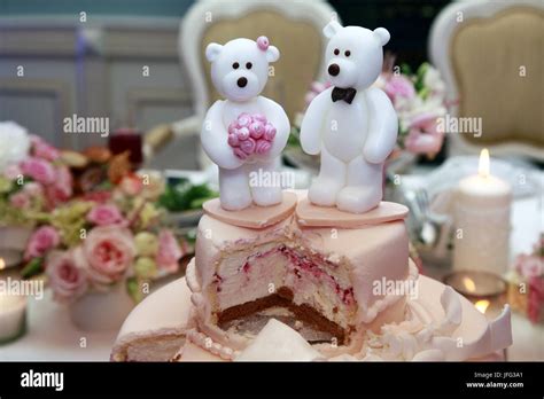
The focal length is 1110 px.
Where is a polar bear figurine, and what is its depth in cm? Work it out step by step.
Location: (351, 122)
Edges: (347, 211), (356, 28)
Size in pixels = sqrt((356 - 347)**2 + (211 - 28)**2) = 183 px
Real size ~ 14.5 cm
Depth = focal length * real size / size in pixels = 1110 * 14.5 / 183 = 88.0 cm
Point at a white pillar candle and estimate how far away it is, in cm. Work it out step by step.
Location: (482, 221)
Edges: (481, 270), (484, 149)
Size in pixels = sqrt((484 - 481)**2 + (270 - 149)**2) = 121 px
Real size ~ 12.6 cm
Depth = focal length * real size / size in pixels = 1110 * 12.6 / 121 = 115.6 cm
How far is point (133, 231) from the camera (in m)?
1.091
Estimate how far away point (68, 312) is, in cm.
104.3
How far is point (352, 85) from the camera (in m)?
0.860
